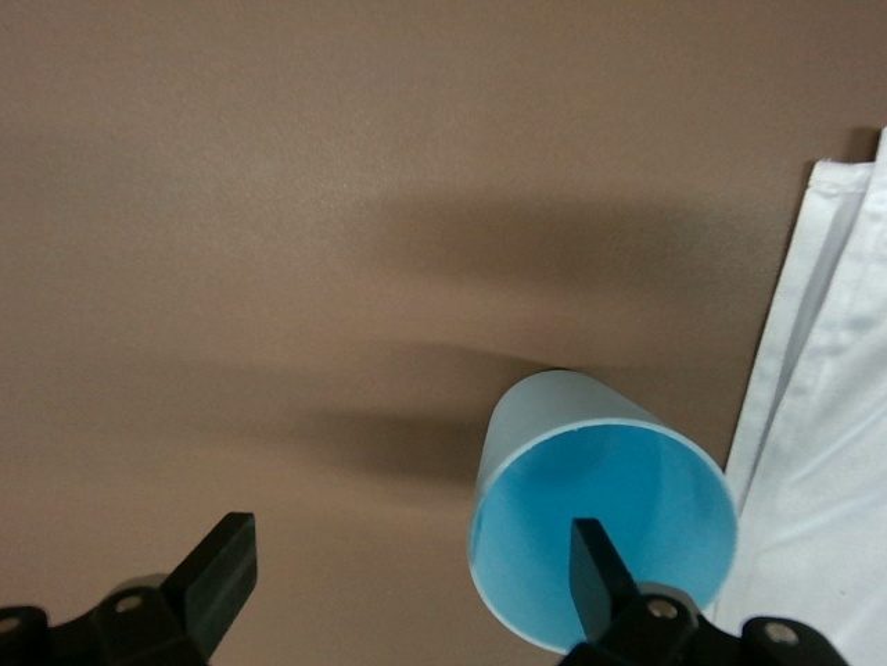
Q1. With pixel x increasing to the right, is the image centre's x minus the cloth @ (808,457)'s x-coordinate negative or positive?
A1. negative

Q2. To drag the cloth @ (808,457) away from the centre of the photo, which way should it be pulled, right or left?
A2. right

